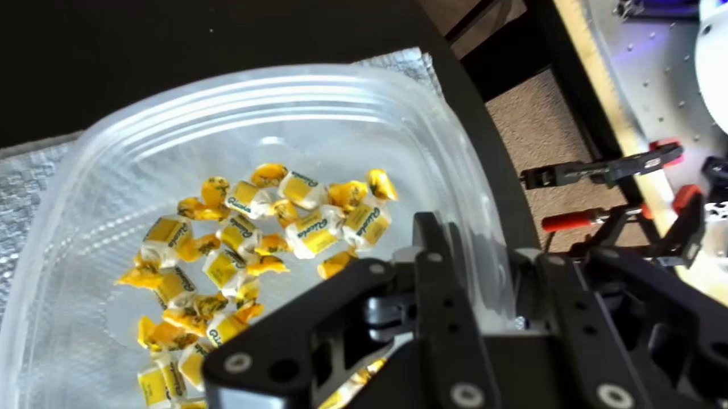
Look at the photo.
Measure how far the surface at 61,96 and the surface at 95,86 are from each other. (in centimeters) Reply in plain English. Just about 2.1cm.
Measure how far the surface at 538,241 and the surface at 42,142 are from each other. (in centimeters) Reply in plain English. Just about 38.2cm.
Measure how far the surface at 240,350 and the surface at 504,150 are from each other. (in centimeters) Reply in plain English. Just about 33.6cm.
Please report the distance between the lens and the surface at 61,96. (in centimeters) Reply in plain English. I'd estimate 26.3cm.
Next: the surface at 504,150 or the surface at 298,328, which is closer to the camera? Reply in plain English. The surface at 298,328, it seems.
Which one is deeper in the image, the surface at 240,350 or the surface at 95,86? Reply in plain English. The surface at 95,86 is farther.
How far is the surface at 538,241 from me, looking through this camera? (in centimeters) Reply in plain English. Looks like 37.9cm.
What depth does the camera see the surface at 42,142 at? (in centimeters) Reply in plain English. That's 25.5cm.
